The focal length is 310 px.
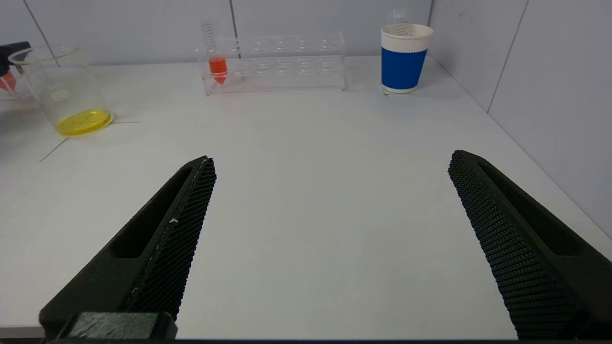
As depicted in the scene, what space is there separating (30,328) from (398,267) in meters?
0.273

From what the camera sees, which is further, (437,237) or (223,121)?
(223,121)

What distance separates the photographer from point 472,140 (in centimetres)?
39.2

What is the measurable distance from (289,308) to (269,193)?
5.10 inches

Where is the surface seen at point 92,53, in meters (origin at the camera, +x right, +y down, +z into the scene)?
(-0.464, -0.264, 0.665)

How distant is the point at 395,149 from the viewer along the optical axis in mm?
382

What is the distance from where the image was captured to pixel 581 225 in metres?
0.277

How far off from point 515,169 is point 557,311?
32.8 centimetres

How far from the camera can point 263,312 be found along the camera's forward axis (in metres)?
0.224

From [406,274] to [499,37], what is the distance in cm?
35.8

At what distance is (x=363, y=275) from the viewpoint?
24.4 cm

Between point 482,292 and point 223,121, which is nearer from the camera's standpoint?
point 482,292

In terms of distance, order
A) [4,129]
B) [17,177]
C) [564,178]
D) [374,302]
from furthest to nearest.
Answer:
[4,129]
[17,177]
[564,178]
[374,302]

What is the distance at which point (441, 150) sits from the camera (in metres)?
0.375

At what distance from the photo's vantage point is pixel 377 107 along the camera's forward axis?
468 millimetres

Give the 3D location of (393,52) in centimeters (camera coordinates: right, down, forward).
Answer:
(12.7, -18.4, 46.1)

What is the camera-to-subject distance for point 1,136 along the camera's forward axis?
43.8 centimetres

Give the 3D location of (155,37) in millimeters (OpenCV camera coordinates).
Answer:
(-320, -291, 645)

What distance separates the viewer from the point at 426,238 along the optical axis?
27.2 cm

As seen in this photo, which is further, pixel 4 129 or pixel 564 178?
pixel 4 129

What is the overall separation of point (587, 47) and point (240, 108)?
41.3 cm

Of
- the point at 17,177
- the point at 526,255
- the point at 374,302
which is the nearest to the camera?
the point at 526,255

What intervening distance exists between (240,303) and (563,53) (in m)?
0.384
